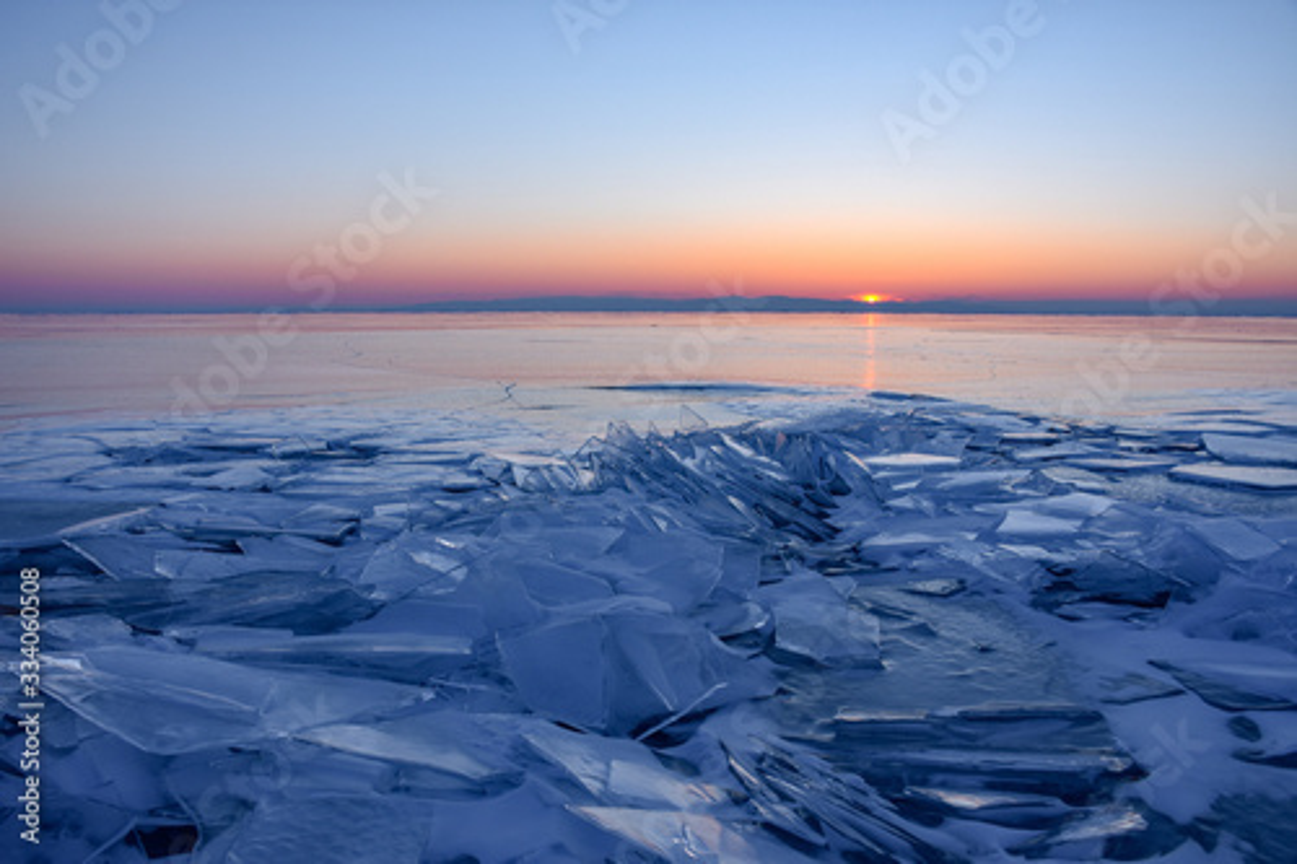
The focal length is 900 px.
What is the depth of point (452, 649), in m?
2.065
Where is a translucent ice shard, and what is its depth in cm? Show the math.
Pixel: (206, 699)
Endpoints: (45, 686), (416, 701)
Span in pixels = √((416 - 45)² + (701 - 686)²) = 371 px
Real span ≈ 72.0 cm
Distance = focal length · real span / span in pixels = 900 · 72.0 / 371 = 174.7 cm
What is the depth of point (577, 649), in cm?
194.8
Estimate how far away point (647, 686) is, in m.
1.893
